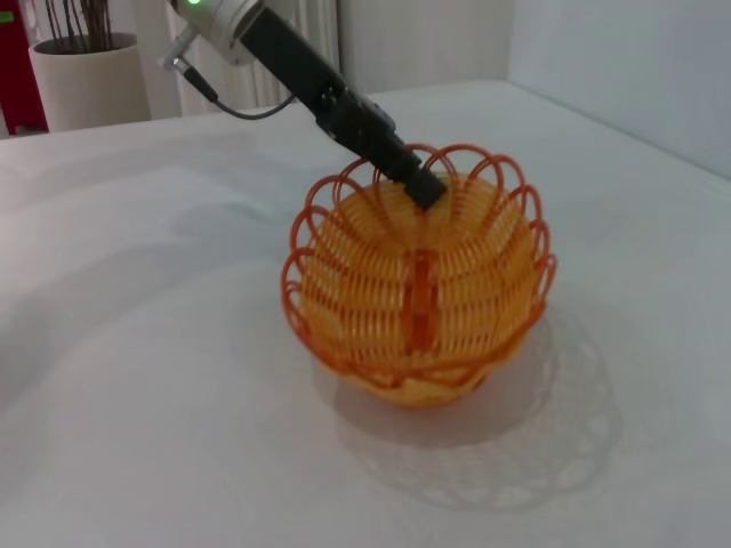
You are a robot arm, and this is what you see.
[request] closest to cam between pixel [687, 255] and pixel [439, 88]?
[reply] pixel [687, 255]
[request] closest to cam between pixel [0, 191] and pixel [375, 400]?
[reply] pixel [375, 400]
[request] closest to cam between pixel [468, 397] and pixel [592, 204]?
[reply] pixel [468, 397]
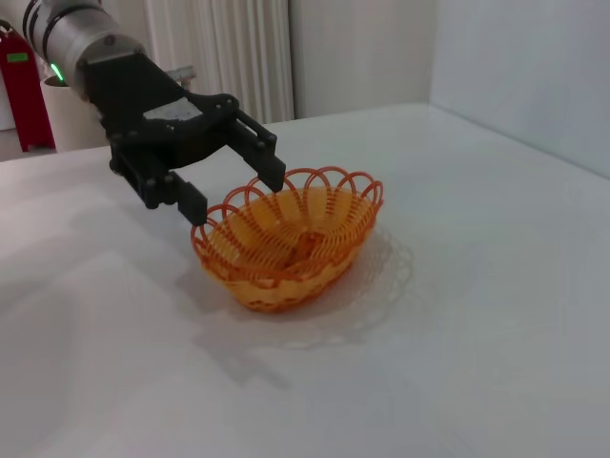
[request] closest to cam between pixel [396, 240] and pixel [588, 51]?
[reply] pixel [396, 240]
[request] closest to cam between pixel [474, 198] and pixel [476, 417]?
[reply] pixel [476, 417]
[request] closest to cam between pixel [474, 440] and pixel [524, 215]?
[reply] pixel [474, 440]
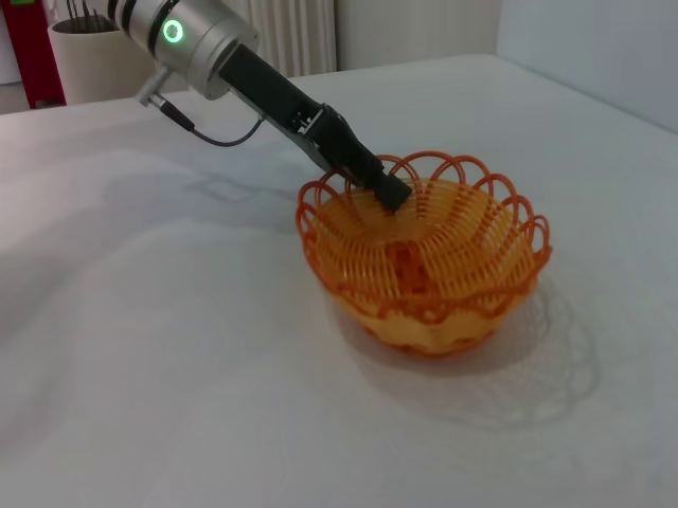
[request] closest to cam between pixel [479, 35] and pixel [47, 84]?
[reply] pixel [479, 35]
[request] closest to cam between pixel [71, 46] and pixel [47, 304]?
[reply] pixel [47, 304]
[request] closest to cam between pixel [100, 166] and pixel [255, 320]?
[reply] pixel [255, 320]
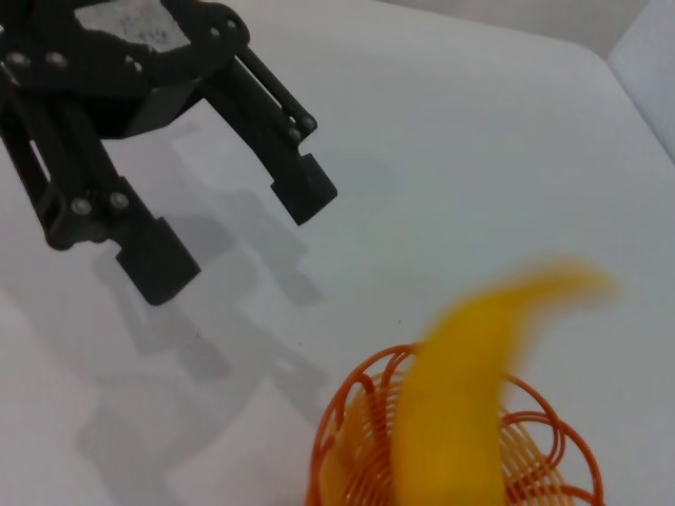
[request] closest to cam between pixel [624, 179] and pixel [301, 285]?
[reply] pixel [301, 285]
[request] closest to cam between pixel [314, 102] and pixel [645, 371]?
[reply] pixel [645, 371]
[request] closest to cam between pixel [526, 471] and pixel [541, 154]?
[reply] pixel [526, 471]
